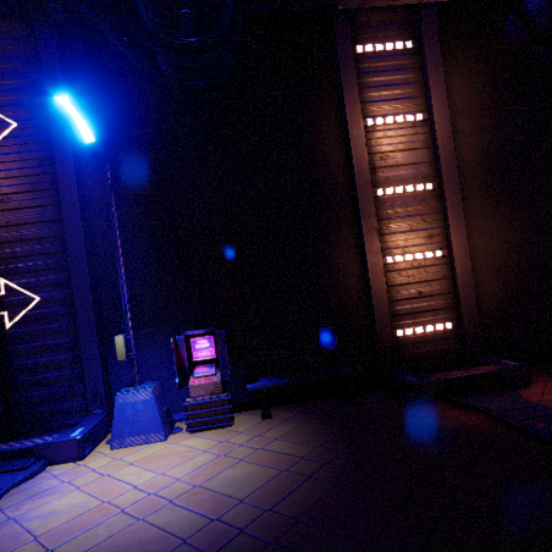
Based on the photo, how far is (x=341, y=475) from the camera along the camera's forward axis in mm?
5138

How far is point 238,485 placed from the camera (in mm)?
5238

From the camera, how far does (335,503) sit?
449cm

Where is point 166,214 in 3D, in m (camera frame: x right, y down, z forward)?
(-2.56, -1.43, 9.16)

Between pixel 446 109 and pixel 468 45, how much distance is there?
2053 mm

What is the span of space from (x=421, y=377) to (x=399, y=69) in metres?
7.31

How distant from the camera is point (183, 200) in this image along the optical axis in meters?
9.21

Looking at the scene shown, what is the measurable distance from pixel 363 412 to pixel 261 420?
6.66 feet

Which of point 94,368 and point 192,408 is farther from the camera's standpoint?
point 94,368

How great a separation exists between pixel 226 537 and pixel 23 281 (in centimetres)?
728

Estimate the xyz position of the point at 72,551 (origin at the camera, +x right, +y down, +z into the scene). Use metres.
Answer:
(-2.26, 3.07, 4.21)

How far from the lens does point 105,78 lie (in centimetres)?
920

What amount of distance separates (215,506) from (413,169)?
833 cm

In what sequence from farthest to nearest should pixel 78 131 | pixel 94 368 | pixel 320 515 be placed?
1. pixel 94 368
2. pixel 78 131
3. pixel 320 515

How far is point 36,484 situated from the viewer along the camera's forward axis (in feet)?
20.2

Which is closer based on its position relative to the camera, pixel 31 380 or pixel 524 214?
pixel 31 380

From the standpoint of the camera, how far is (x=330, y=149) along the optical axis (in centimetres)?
962

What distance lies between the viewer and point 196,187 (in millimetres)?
9259

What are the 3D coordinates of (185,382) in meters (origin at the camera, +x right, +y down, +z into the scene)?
(-1.89, 2.23, 8.02)

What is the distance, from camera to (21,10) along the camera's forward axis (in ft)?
28.1

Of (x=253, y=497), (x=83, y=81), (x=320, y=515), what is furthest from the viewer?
(x=83, y=81)

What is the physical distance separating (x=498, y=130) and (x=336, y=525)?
10.0m

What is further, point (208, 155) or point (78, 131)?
point (208, 155)
